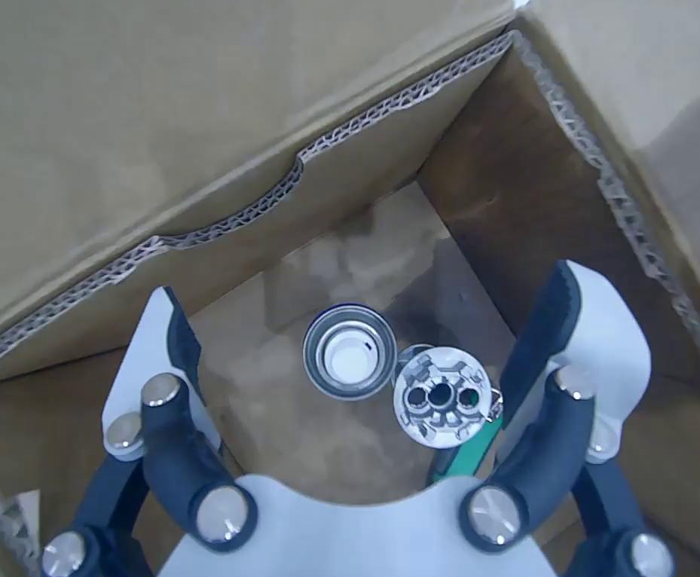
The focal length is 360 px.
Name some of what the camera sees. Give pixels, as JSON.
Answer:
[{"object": "can", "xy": [348, 356]}]

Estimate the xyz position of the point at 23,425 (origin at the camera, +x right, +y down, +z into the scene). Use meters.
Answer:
(-0.122, 0.052, 0.143)

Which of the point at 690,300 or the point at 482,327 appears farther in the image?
the point at 482,327

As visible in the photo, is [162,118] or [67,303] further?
[67,303]

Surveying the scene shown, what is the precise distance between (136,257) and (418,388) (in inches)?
6.27

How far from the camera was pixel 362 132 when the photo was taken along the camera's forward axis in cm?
11.8

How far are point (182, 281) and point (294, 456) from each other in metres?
0.160

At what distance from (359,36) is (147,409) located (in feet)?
0.348

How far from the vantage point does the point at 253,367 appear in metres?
0.263

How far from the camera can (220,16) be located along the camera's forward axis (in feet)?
0.255

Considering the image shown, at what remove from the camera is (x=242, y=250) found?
0.174 metres

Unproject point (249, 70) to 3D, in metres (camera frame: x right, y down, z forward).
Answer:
(-0.027, -0.056, 0.089)

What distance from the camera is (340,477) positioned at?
0.267 metres

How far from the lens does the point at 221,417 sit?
0.264 m

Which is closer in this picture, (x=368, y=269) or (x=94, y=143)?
(x=94, y=143)

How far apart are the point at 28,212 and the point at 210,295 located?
5.72 inches

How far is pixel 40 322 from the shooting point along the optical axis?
11.3 cm

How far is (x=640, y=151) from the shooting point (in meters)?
0.103
